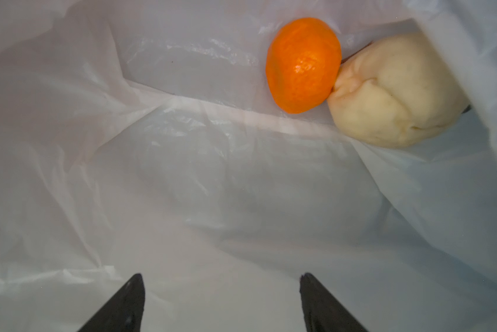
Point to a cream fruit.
(x=397, y=91)
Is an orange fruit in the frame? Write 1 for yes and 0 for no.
1
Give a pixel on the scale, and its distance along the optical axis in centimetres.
The camera can't see the scale from here.
